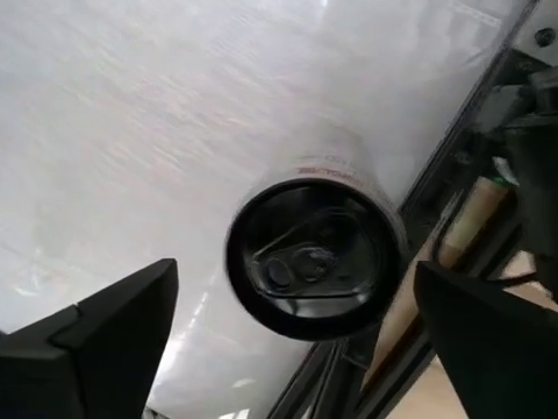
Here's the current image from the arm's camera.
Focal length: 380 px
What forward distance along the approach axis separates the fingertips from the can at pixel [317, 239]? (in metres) Something like 0.008 metres.
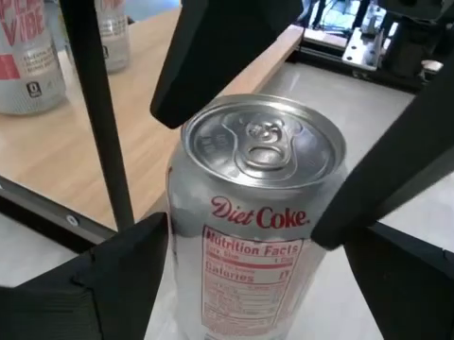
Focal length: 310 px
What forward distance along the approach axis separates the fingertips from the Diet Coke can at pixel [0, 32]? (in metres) Something like 0.102 metres.
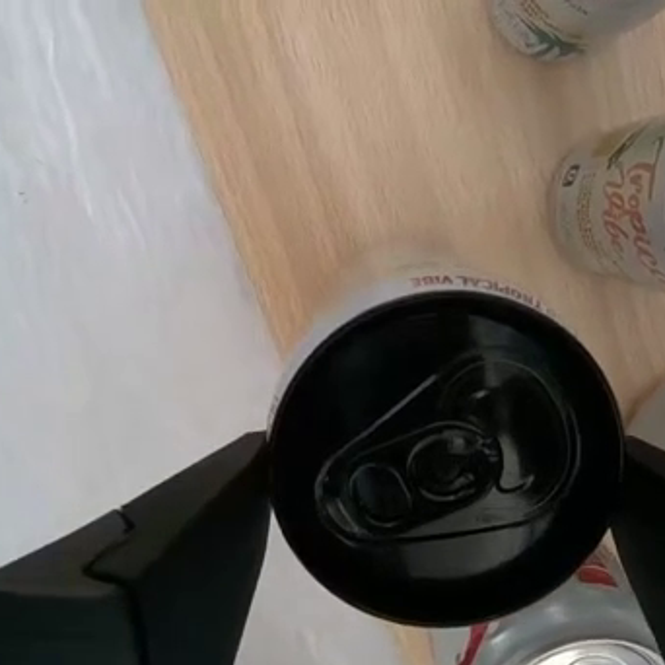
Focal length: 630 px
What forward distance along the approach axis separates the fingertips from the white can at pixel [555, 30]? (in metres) Something like 0.131 metres.
